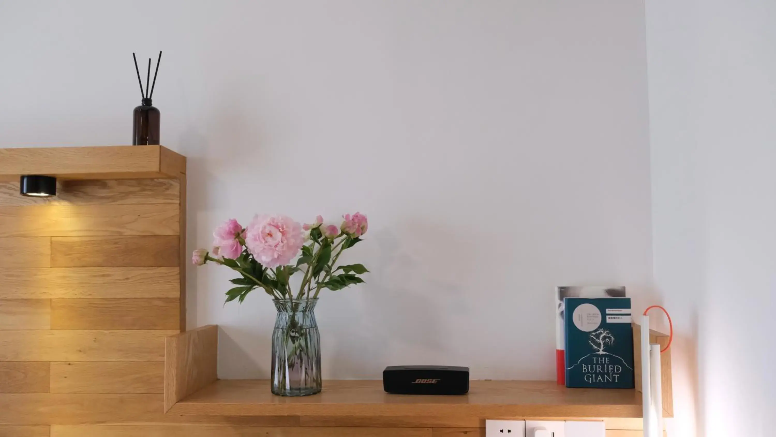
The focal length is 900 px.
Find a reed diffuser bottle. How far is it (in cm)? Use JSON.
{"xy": [146, 111], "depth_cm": 202.2}
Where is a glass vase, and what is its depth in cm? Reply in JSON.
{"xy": [296, 349], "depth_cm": 191.5}
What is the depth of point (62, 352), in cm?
208.1
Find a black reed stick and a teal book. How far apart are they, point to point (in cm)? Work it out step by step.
Black reed stick: pixel (154, 76), depth ~ 207.5 cm
Teal book: pixel (598, 343), depth ~ 194.9 cm
Difference in the image plane ~ 115.7 cm
Depth difference = 207.5 - 194.9 = 12.6 cm
Distance = sqrt(difference in the image plane**2 + depth difference**2) = sqrt(115.7**2 + 12.6**2) = 116.4 cm
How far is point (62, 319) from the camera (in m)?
2.087
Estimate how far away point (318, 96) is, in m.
2.111
